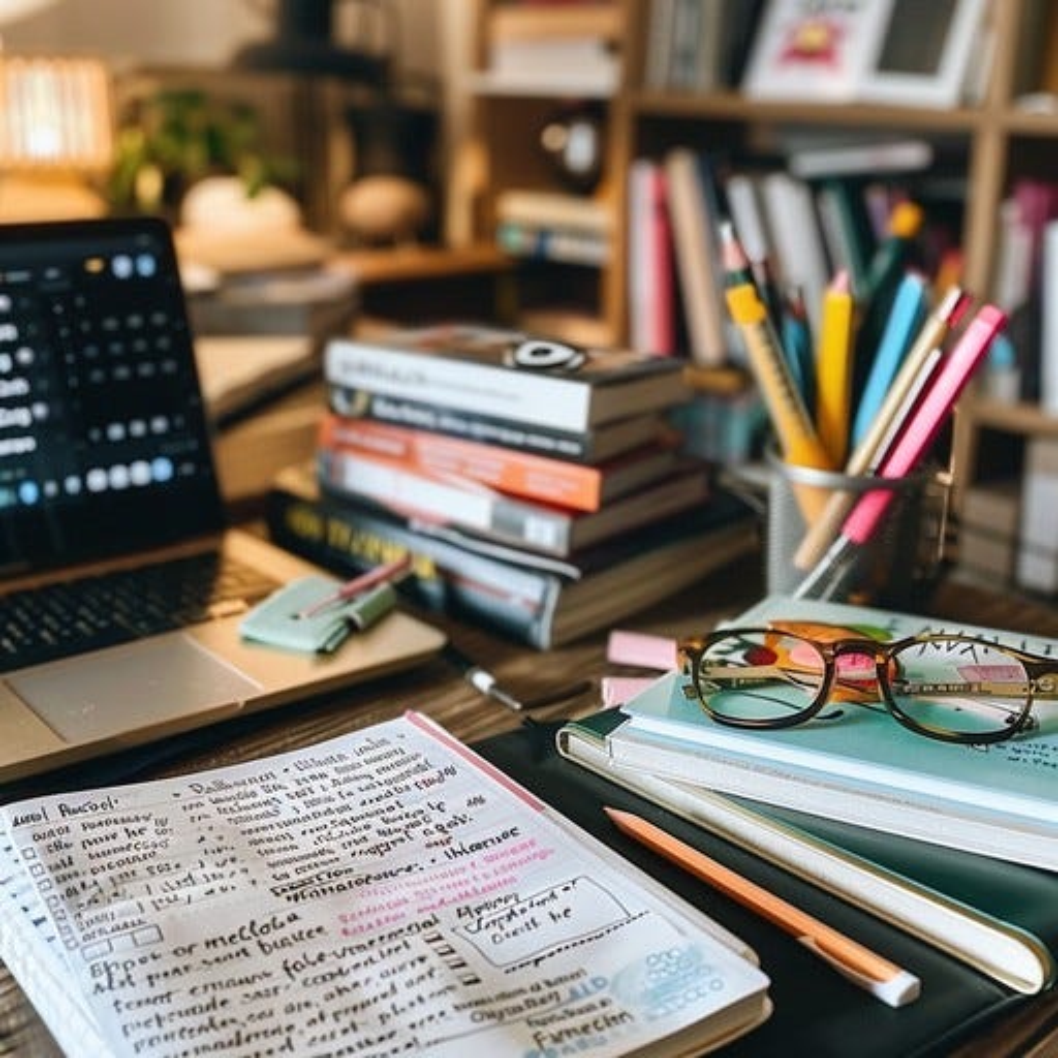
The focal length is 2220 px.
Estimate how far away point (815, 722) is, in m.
0.84
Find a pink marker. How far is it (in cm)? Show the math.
Position in the image: (912, 441)
Edge pixels: (808, 598), (997, 308)
Apparent size = √((997 - 808)² + (598 - 308)²) = 346 px
Real size ≈ 14.6 cm
Depth = focal length × real size / apparent size = 2220 × 14.6 / 346 = 93.7 cm
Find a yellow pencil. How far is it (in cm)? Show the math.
Position in the image: (778, 912)
Edge pixels: (604, 808), (914, 999)
Apparent size = √((914 - 604)² + (999 - 808)²) = 364 px
Real size ≈ 12.4 cm
Depth = focal length × real size / apparent size = 2220 × 12.4 / 364 = 75.6 cm
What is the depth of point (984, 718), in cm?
83.3
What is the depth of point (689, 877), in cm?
79.5
